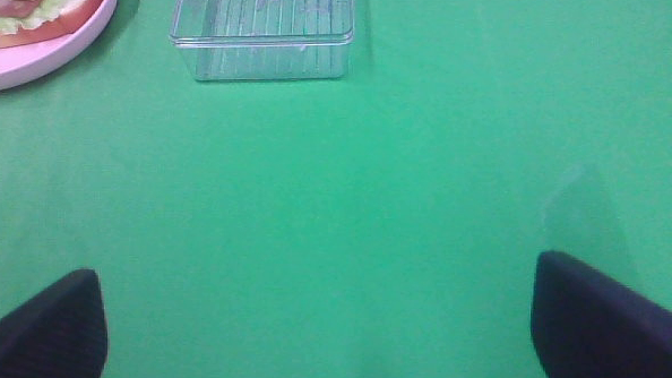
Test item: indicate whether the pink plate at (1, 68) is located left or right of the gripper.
left
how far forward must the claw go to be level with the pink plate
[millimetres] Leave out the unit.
346
